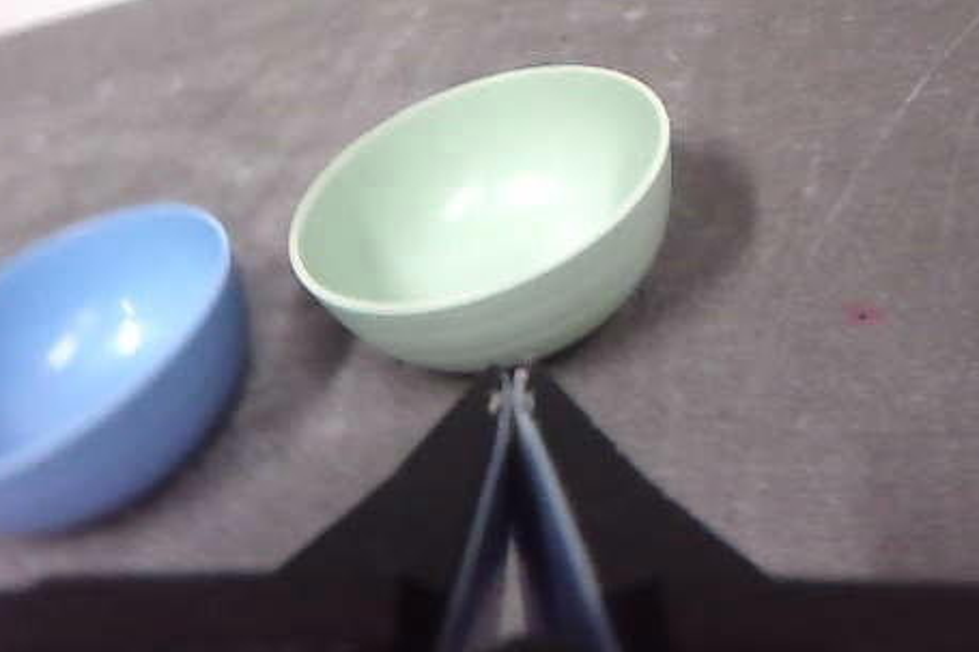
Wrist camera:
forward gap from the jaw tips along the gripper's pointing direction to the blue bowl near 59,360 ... 23 cm
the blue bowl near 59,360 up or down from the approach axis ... down
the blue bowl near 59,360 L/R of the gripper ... left
